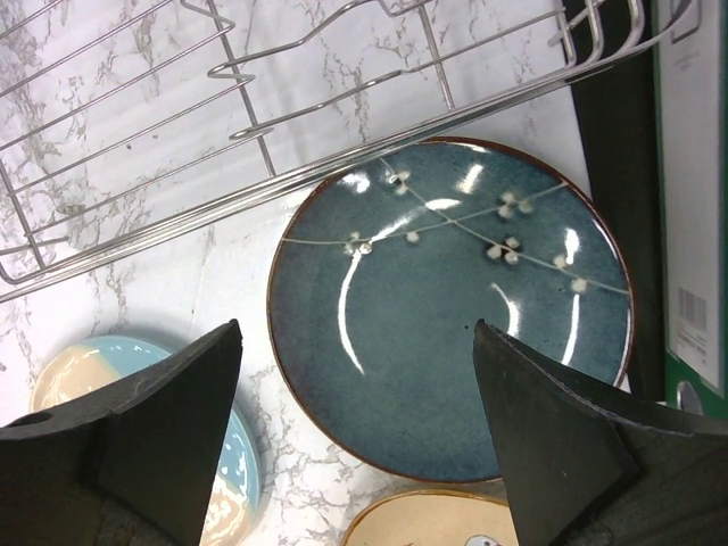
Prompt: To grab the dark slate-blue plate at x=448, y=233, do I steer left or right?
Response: right

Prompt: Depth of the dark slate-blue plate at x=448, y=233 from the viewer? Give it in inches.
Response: 10.5

